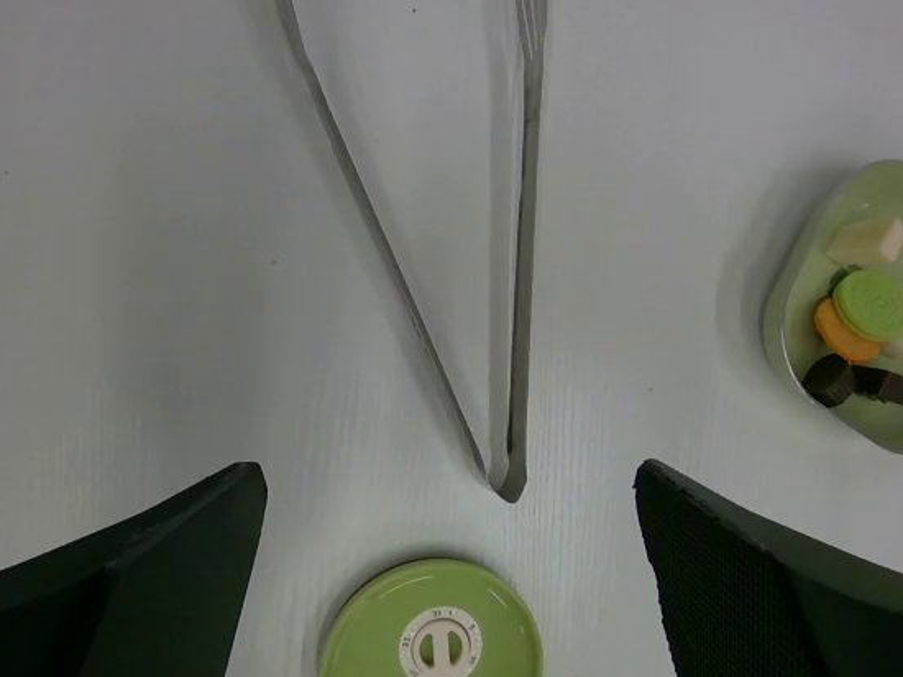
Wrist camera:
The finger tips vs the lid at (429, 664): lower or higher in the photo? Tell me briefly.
The finger tips are higher in the photo.
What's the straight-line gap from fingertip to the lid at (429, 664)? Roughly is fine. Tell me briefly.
0.21 m in a straight line.
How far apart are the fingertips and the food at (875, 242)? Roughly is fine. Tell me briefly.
0.32 m away.
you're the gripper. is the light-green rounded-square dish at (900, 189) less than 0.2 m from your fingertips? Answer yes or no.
No
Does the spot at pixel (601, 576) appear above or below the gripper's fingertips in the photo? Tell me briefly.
In the photo, the spot at pixel (601, 576) is below the gripper's fingertips.
